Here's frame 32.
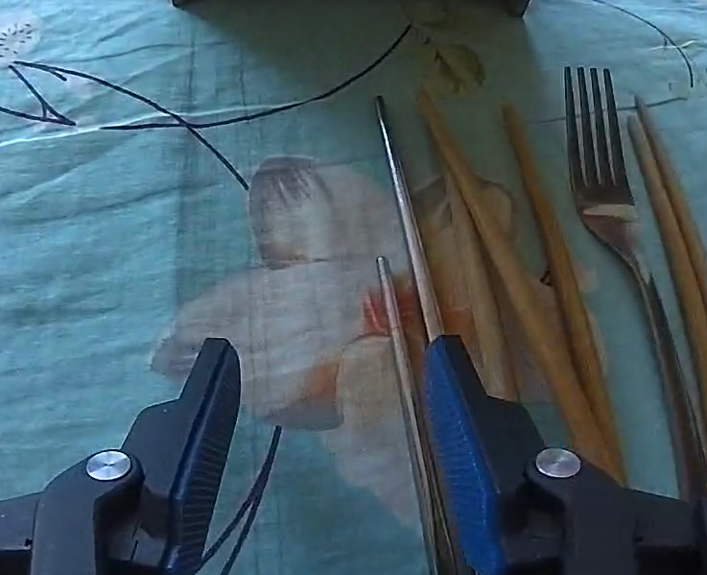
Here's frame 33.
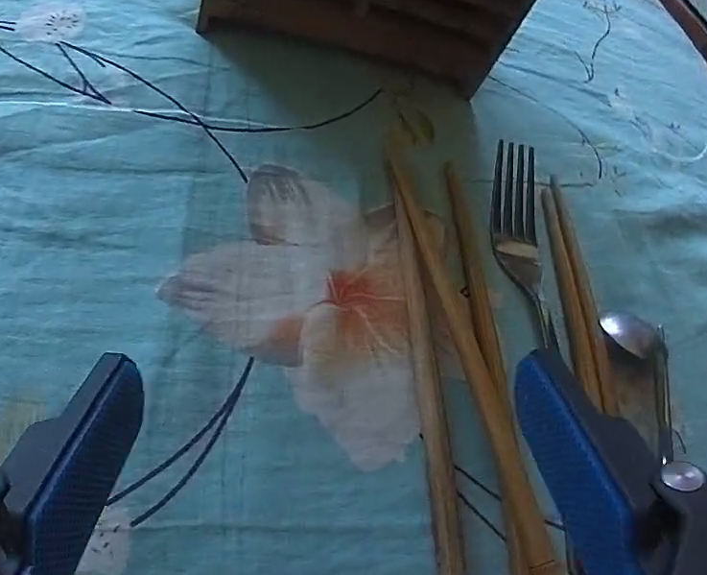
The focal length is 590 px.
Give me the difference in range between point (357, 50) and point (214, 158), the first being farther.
Around 6.3 centimeters
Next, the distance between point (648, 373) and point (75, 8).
Around 30.1 centimeters
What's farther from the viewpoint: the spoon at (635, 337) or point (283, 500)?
The spoon at (635, 337)
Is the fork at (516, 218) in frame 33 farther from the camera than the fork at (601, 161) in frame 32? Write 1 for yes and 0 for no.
1
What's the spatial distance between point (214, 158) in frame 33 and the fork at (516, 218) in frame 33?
Around 13.1 centimeters
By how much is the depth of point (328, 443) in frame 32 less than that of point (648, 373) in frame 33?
9.4 centimeters
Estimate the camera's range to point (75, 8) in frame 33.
Around 23.7 centimeters
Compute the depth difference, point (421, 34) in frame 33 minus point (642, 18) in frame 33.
Around -21.9 centimeters
